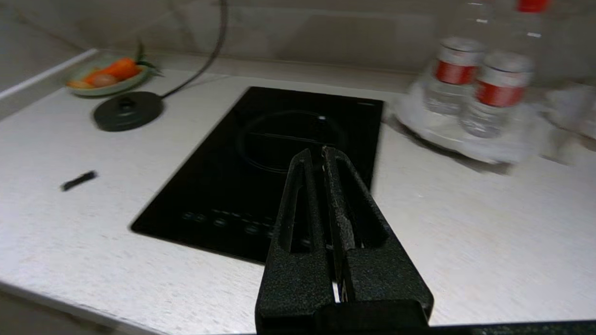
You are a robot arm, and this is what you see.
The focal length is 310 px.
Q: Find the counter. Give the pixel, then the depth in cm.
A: column 493, row 223, 40.6cm
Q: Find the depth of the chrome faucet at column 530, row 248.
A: not visible
